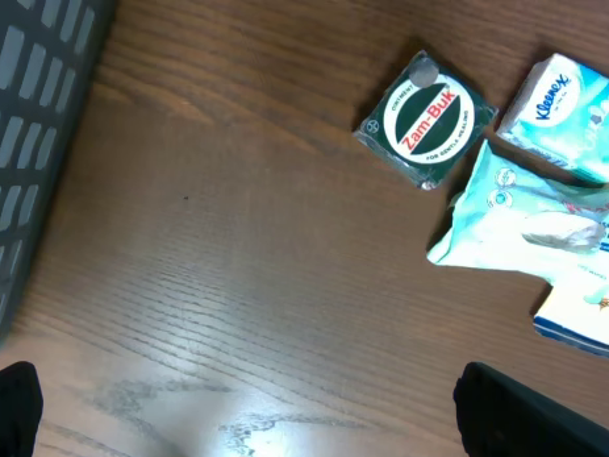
If I nudge the wipes pack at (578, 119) horizontally to decrease its separation from the gripper, does it move right or left?
Left.

Once the photo is flipped left to right, which side of the frame holds the wipes pack, right or left?
Left.

